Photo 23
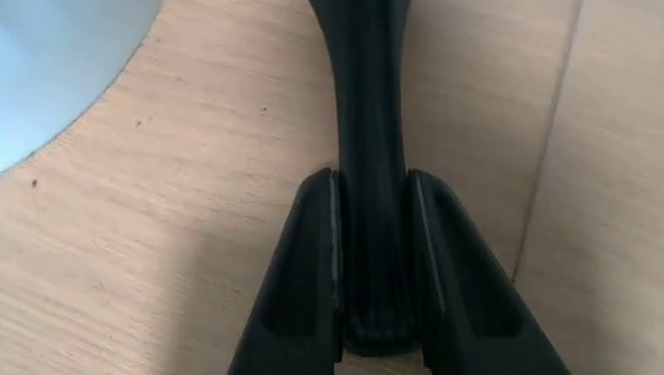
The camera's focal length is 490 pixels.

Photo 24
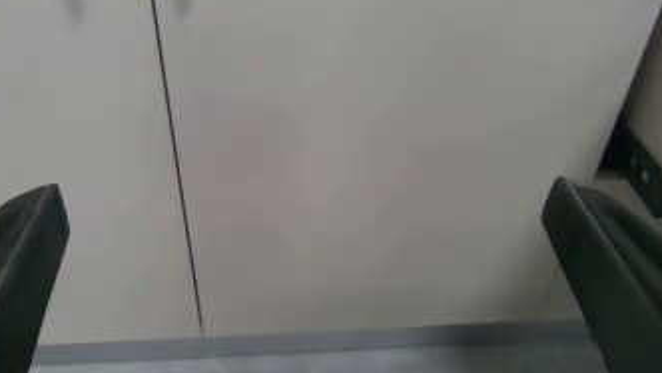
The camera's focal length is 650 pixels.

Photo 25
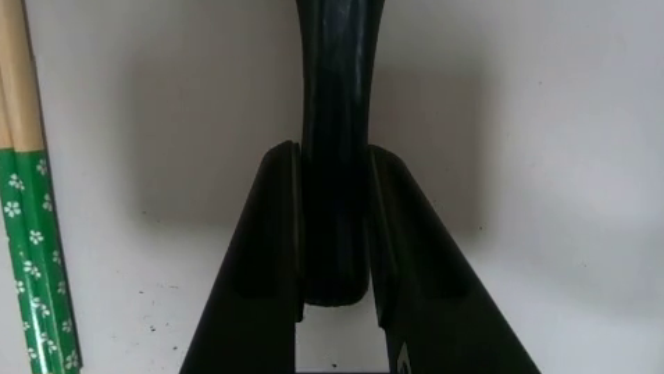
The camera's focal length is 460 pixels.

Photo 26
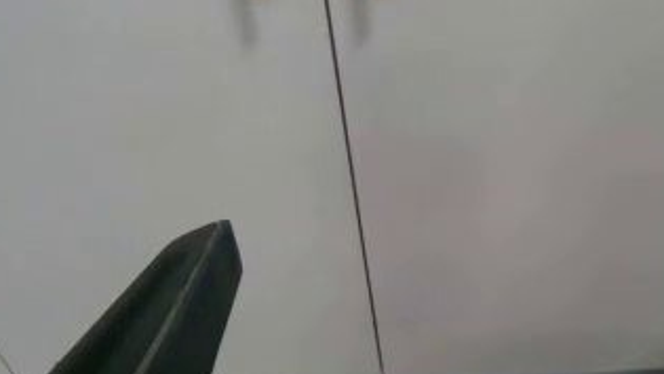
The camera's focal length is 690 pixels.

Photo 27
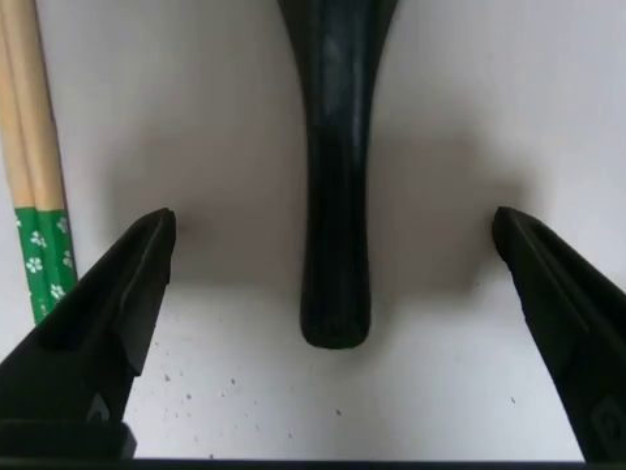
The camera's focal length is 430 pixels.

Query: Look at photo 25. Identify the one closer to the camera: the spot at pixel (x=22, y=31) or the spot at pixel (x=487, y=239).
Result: the spot at pixel (x=22, y=31)
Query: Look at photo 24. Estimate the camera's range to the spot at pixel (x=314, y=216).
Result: 664 millimeters
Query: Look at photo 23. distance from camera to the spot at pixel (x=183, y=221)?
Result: 143 millimeters
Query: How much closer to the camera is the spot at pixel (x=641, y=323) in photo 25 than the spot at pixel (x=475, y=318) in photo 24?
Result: 665 millimeters
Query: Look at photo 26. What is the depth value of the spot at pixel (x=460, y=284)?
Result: 668 millimeters
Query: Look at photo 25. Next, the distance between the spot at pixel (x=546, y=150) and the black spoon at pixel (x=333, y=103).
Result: 64 millimeters
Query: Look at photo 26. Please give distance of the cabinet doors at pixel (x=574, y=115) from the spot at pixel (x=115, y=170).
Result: 372 millimeters
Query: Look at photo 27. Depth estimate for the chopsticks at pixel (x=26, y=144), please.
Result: 117 millimeters
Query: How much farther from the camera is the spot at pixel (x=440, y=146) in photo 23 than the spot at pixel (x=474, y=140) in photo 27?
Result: 29 millimeters
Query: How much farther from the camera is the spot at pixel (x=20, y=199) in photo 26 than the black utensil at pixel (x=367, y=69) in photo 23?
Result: 486 millimeters
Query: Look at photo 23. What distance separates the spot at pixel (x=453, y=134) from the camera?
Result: 151 millimeters
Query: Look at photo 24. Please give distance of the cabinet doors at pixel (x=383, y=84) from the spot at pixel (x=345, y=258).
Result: 214 millimeters
